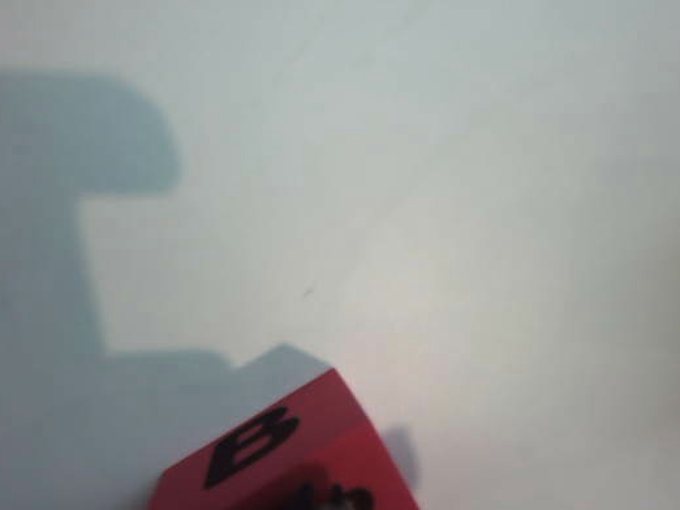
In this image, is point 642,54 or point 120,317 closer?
point 120,317

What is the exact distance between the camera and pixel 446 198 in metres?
0.17

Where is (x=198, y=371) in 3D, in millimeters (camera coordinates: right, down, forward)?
(-36, 30, 155)

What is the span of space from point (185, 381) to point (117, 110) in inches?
2.77

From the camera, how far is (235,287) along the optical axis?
156 mm

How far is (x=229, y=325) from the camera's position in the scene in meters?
0.16

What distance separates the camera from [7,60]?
149 mm

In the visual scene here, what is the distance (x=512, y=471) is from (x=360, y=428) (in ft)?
0.26

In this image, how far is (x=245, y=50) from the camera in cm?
15.7

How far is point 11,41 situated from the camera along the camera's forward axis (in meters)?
0.15

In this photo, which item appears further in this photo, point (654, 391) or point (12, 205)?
point (654, 391)

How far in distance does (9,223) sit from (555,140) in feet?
0.48

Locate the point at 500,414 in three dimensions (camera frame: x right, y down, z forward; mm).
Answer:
(46, 46, 167)

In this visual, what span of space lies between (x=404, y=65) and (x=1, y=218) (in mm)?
109

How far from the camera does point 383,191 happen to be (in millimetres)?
162

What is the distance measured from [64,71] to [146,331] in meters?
0.07

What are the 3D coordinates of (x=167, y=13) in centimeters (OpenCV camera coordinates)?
(-4.3, -6.1, 15.4)

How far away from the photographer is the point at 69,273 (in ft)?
0.49

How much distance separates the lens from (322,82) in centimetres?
16.0

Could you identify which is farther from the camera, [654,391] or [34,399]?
[654,391]

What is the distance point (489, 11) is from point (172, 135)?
0.305 feet
